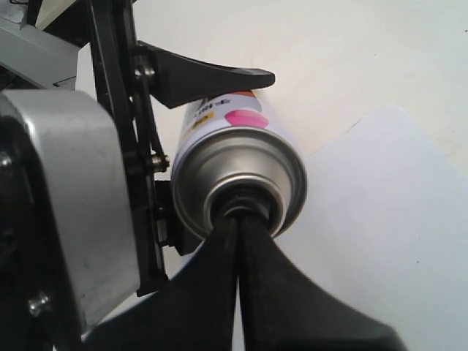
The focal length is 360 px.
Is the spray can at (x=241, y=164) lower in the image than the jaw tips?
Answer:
no
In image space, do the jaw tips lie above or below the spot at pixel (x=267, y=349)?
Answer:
above
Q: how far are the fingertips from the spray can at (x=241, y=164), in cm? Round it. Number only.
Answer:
3
